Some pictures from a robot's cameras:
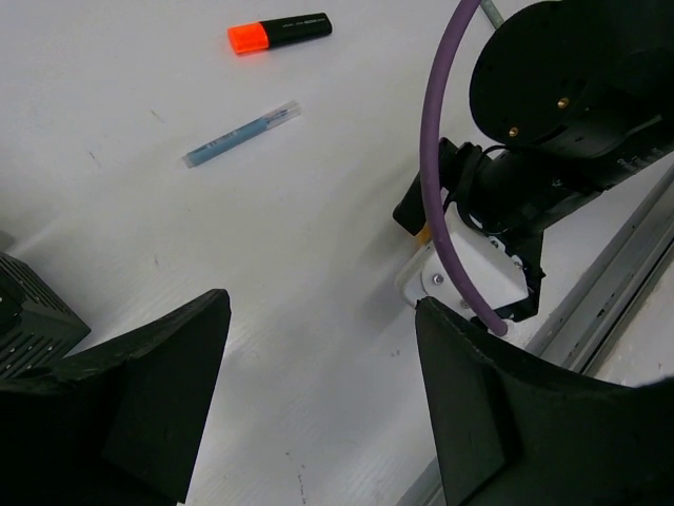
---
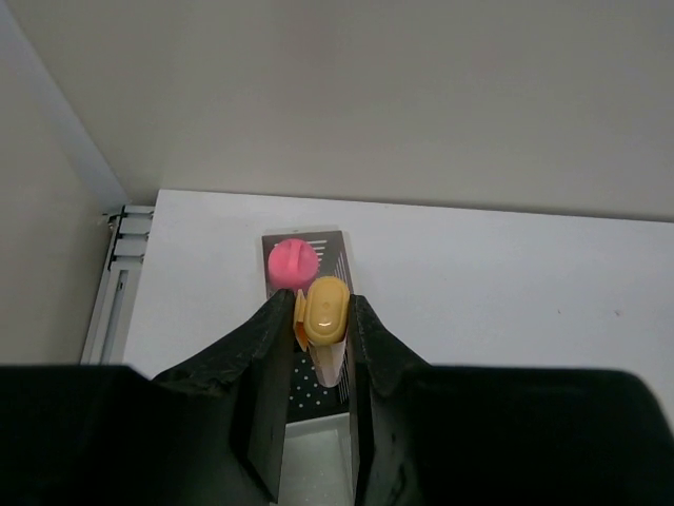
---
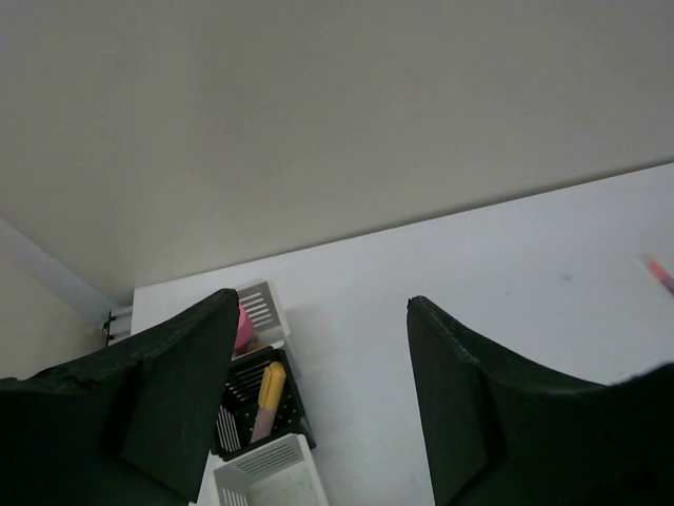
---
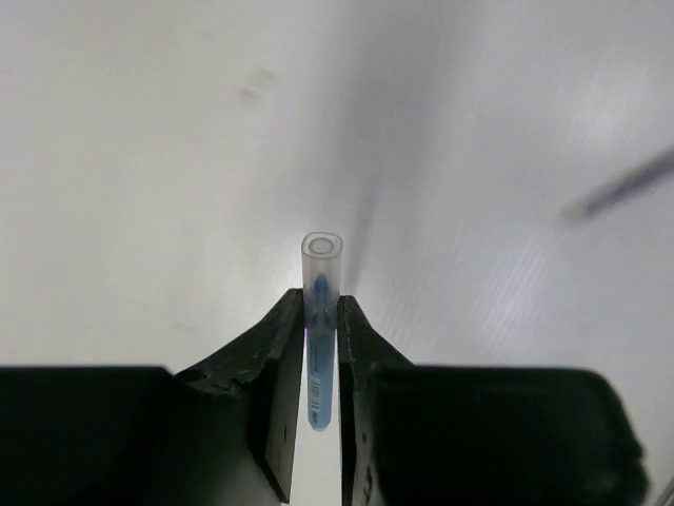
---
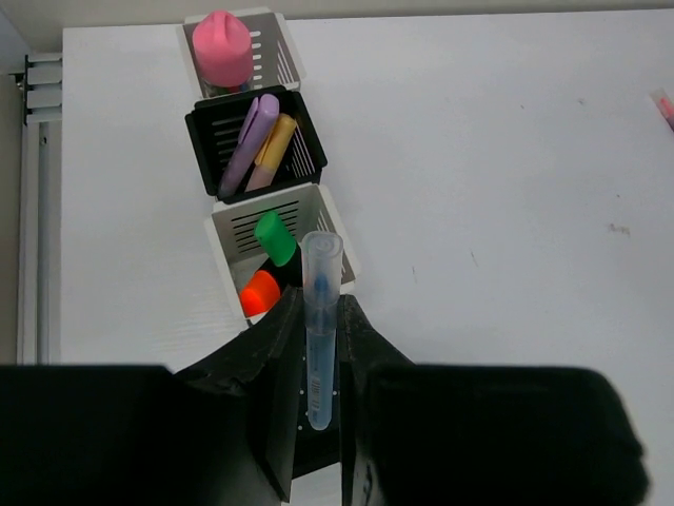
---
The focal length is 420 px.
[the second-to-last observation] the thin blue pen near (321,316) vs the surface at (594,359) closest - the thin blue pen near (321,316)
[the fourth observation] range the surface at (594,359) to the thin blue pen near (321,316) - 25.3 centimetres
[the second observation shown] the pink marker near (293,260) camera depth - 33.2 centimetres
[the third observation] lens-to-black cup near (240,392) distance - 43.8 centimetres
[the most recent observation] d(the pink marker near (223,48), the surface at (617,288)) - 42.3 centimetres
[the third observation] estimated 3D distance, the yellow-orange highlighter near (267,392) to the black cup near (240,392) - 5.2 centimetres
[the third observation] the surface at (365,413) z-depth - 45.8 centimetres
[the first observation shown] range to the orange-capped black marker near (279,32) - 40.0 centimetres
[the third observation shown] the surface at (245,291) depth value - 44.5 centimetres
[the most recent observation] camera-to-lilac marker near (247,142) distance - 31.9 centimetres
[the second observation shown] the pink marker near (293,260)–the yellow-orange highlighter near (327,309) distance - 20.3 centimetres
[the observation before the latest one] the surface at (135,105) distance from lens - 27.3 centimetres
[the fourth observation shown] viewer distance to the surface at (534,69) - 25.6 centimetres
